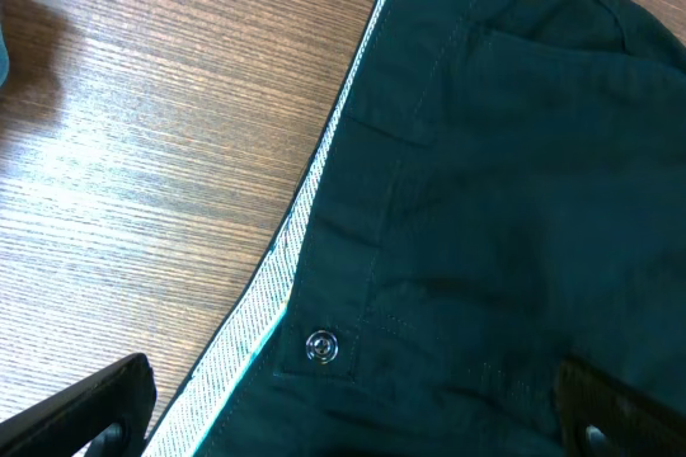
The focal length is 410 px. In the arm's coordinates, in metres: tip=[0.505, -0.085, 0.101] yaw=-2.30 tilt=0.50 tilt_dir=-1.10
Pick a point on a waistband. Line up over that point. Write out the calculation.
Waistband: pixel (356, 254)
Spot straight below the gripper: (313, 304)
Error right in the image: about 0.020 m
Error up in the image: about 0.024 m
Image right, in the arm's axes = (cos(yaw), sin(yaw)) = (cos(-2.30), sin(-2.30)) = (-0.666, -0.746)
Image up, in the arm's axes = (-sin(yaw), cos(yaw)) = (0.746, -0.666)
Move = error right * image right + error up * image up = 0.020 * (-0.666, -0.746) + 0.024 * (0.746, -0.666) = (0.005, -0.031) m
Target = tip + move = (0.505, -0.085) + (0.005, -0.031) = (0.510, -0.116) m
Distance to move = sqrt(0.005^2 + (-0.031)^2) = 0.031 m
Already lined up (within 0.02 m)? 0.031 >= 0.02, so no
